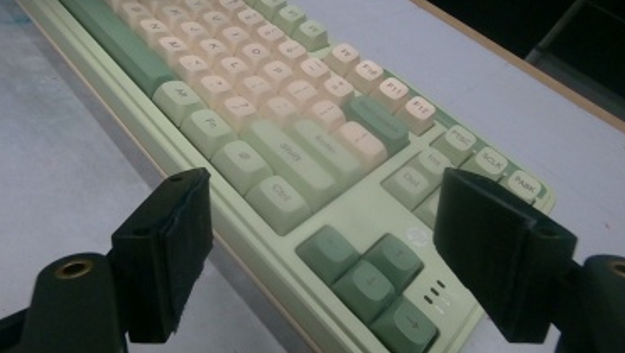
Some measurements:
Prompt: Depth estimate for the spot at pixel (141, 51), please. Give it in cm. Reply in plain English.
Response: From the viewpoint of this photo, the spot at pixel (141, 51) is 18.2 centimetres away.

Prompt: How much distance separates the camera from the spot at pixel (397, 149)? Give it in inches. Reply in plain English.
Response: The spot at pixel (397, 149) lies at roughly 7.5 inches from the camera.

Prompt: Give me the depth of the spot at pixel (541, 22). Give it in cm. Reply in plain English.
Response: The distance from the camera to the spot at pixel (541, 22) is 142.7 centimetres.

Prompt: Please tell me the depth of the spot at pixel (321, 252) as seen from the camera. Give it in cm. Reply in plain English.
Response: Looking through the camera, the spot at pixel (321, 252) is about 13.6 centimetres away.

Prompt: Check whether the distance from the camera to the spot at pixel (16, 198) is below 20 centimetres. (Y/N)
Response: Y

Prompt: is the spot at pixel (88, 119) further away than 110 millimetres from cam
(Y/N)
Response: Y

